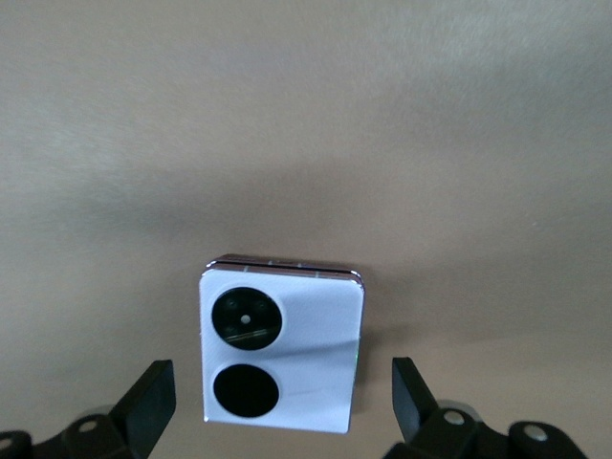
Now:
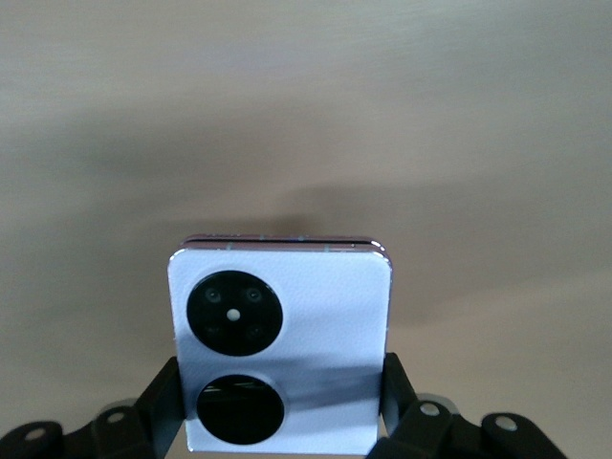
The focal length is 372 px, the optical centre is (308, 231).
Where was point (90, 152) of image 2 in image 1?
[572, 63]
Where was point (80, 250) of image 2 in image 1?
[520, 188]
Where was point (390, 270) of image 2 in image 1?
moved
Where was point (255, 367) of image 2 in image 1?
moved
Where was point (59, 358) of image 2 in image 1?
[448, 328]
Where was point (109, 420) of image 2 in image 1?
on the gripper
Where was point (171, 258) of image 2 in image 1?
moved
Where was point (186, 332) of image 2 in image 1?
moved
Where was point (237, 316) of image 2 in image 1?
moved
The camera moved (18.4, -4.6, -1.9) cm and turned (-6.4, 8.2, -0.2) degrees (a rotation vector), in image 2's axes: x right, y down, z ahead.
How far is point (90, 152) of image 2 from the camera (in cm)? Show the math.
Match in image 1: (572, 63)
Lens distortion: small
With the camera's turn undone = (572, 63) rotated by (6.4, -8.2, 0.2) degrees = (511, 28)
Shift in x = 511 - 90 = 421 px
Pixels from centre = 511 - 308 = 203 px
Depth = (focal length · move right - pixels from centre · move ahead) / shift = (372 · 18.4 - 203 · (-1.9)) / 421 = (6844.8 - (-385.7)) / 421 = 7230.5 / 421 = 17.2 cm
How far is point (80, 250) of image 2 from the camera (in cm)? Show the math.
Match in image 1: (520, 188)
Lens distortion: small
With the camera's turn undone = (520, 188) rotated by (6.4, -8.2, 0.2) degrees = (458, 150)
Shift in x = 458 - 80 = 378 px
Pixels from centre = 458 - 308 = 150 px
Depth = (focal length · move right - pixels from centre · move ahead) / shift = (372 · 18.4 - 150 · (-1.9)) / 378 = (6844.8 - (-285)) / 378 = 7129.8 / 378 = 18.9 cm
